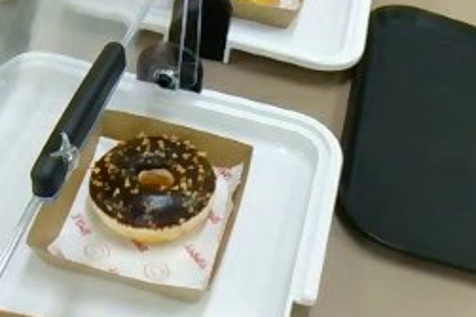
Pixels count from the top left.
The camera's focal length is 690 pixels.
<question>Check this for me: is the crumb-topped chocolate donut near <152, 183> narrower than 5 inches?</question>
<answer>yes</answer>
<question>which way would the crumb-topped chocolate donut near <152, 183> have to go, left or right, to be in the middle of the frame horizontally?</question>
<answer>right</answer>
